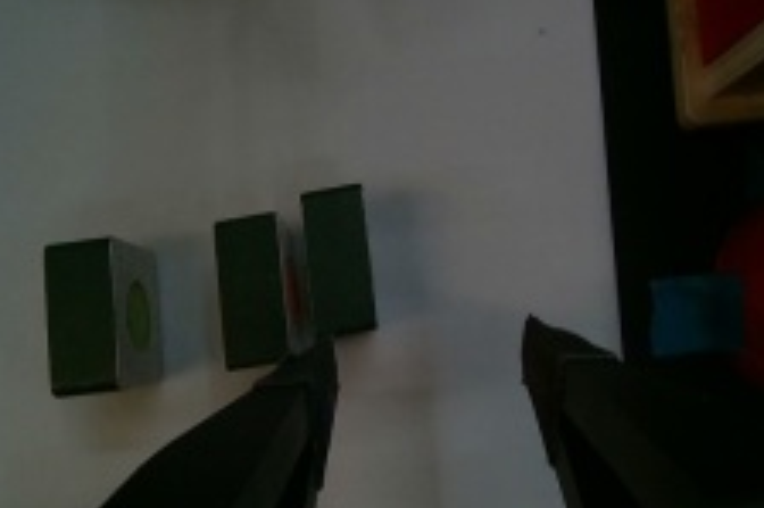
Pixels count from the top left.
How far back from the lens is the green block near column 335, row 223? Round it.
Estimated at 0.18 m.

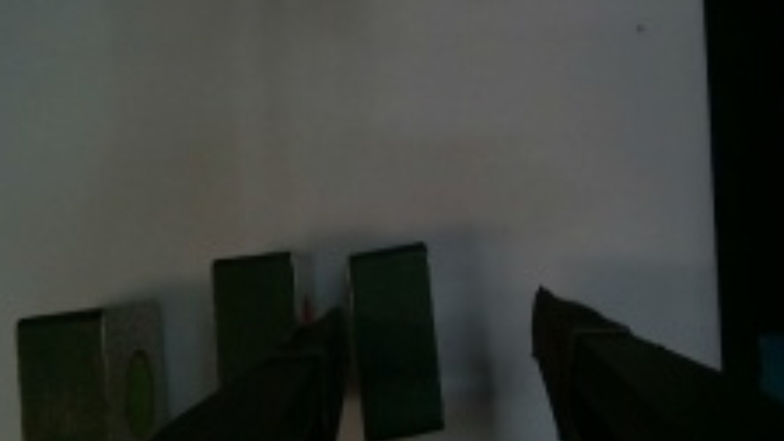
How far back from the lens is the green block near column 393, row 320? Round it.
Estimated at 0.14 m.

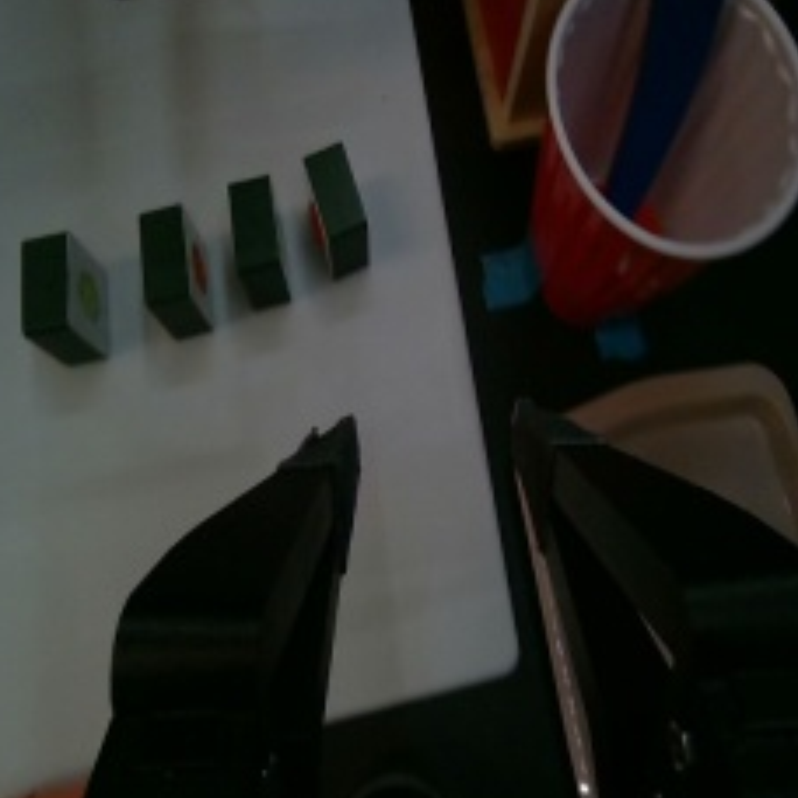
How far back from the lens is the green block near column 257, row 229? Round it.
Estimated at 0.26 m.

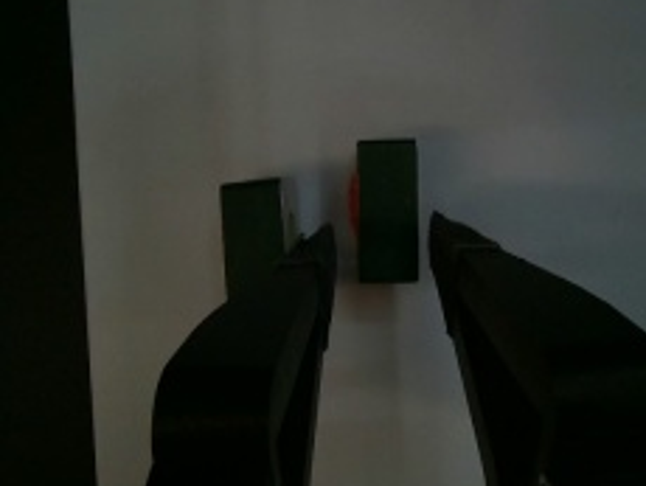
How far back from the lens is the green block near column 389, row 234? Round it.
Estimated at 0.16 m.

